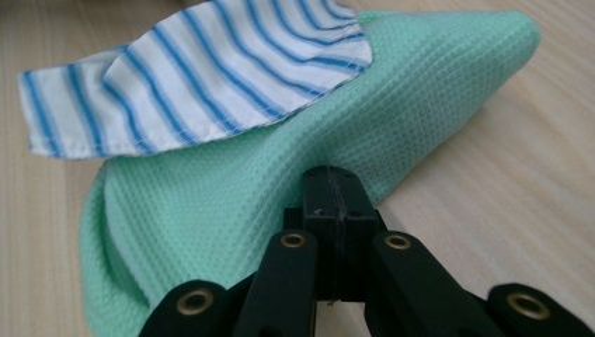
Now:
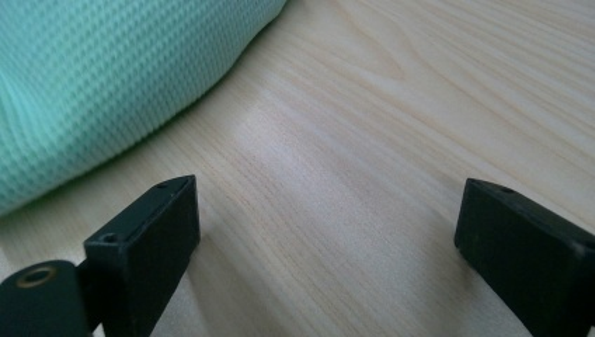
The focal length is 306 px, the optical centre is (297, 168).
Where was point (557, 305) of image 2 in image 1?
on the gripper
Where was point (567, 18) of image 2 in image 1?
out of view
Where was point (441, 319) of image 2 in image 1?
out of view
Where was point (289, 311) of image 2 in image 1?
out of view
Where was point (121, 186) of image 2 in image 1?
hidden
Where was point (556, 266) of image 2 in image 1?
on the gripper
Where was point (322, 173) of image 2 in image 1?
hidden
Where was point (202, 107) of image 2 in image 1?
hidden
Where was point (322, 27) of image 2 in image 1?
[495, 112]
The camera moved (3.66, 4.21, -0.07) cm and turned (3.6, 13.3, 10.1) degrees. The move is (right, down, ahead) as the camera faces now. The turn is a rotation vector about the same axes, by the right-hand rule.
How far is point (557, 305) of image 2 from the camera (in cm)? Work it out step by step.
In image 1: it moves with the camera, so can't triangulate
Depth by eye ~ 5.7 cm
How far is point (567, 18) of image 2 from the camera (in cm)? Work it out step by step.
In image 1: out of view, so can't triangulate
Depth by eye ~ 15.3 cm
